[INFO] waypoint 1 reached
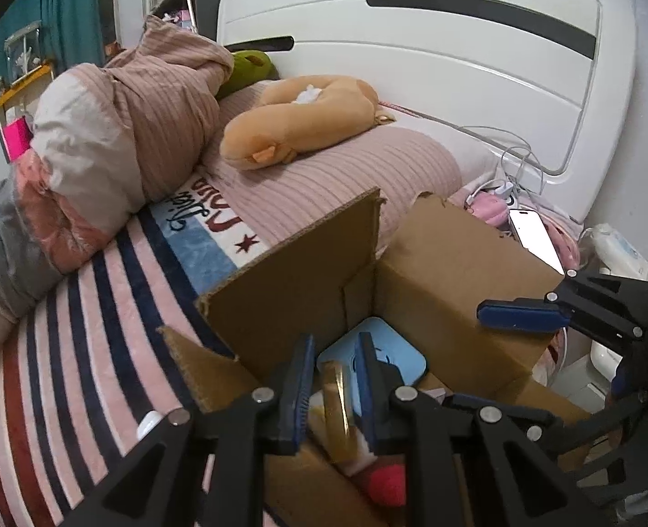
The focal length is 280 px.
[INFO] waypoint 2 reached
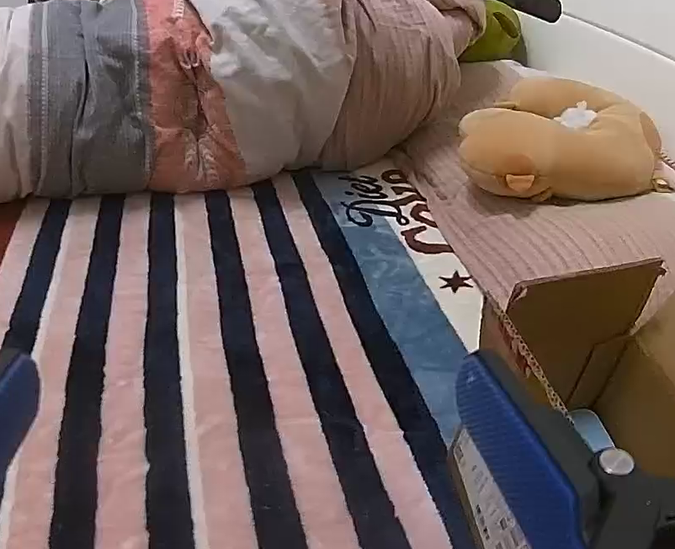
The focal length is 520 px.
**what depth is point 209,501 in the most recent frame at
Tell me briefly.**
Point 209,501 in the most recent frame sits about 33 centimetres away.

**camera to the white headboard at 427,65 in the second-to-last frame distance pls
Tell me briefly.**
About 46 centimetres from the camera.

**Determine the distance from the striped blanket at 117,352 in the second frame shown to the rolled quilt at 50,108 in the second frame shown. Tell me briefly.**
Best guess: 30 centimetres.

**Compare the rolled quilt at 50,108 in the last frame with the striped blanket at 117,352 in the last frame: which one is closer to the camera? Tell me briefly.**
The striped blanket is closest.

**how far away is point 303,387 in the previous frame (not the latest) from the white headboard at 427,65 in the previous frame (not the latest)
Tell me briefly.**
65 centimetres

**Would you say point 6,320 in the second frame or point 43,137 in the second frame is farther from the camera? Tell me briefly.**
Looks like point 43,137 in the second frame.

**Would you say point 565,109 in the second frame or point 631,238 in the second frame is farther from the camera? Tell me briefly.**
Looks like point 565,109 in the second frame.

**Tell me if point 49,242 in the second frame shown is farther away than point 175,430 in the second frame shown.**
Yes.

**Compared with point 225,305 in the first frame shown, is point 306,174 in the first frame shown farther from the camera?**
Yes.

